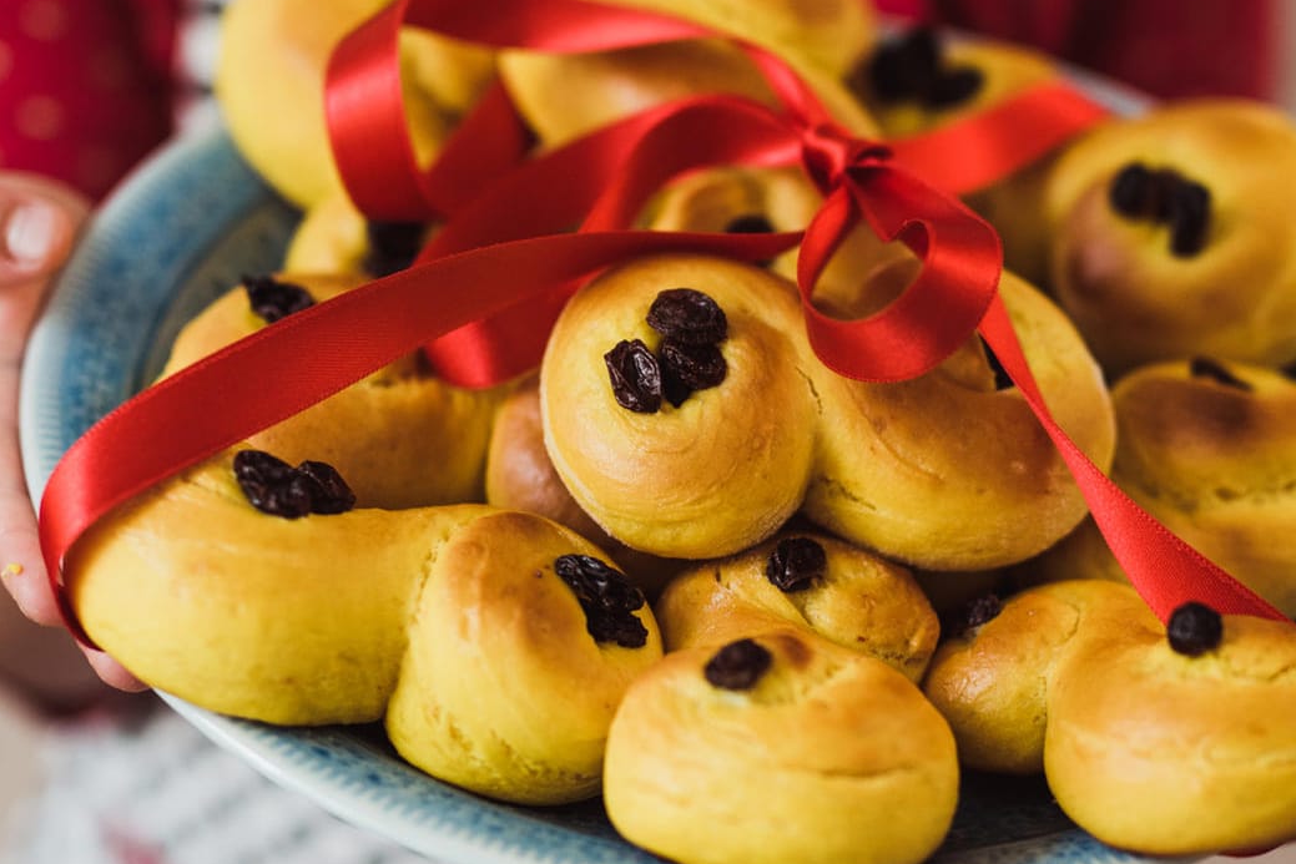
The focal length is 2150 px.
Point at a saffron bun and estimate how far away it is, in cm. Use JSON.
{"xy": [369, 626], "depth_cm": 43.2}
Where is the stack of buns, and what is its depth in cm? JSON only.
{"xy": [767, 475], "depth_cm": 44.1}
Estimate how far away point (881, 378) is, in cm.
44.7
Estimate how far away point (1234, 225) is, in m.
0.538
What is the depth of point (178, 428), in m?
0.430
